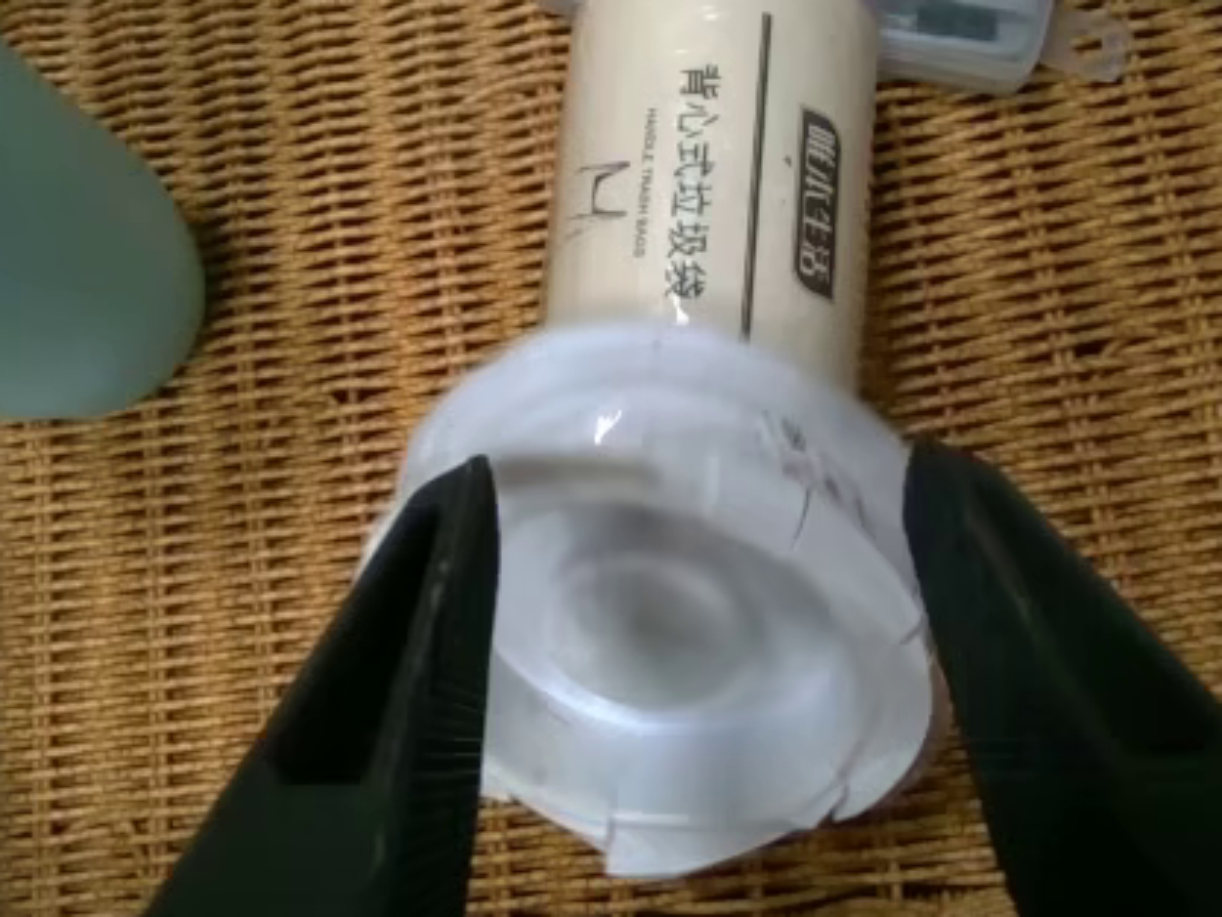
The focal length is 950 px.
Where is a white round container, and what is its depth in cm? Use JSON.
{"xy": [710, 710], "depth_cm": 17.4}
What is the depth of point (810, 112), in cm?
17.8
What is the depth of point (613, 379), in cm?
15.3
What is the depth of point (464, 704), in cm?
9.9
